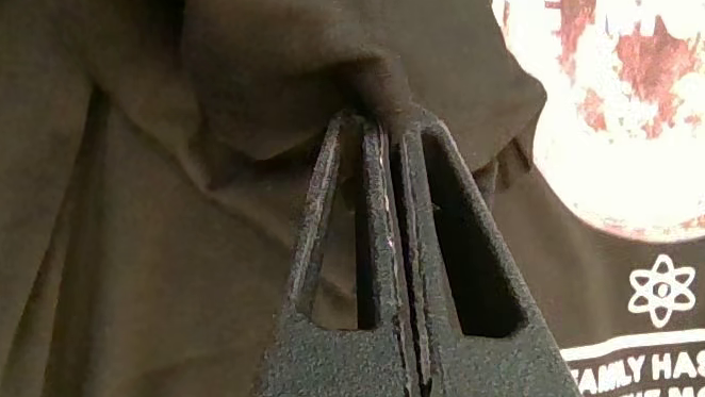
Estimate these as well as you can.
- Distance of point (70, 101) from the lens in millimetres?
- about 121 millimeters
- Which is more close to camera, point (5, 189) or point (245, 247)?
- point (5, 189)
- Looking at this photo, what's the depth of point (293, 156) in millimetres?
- about 138 millimeters
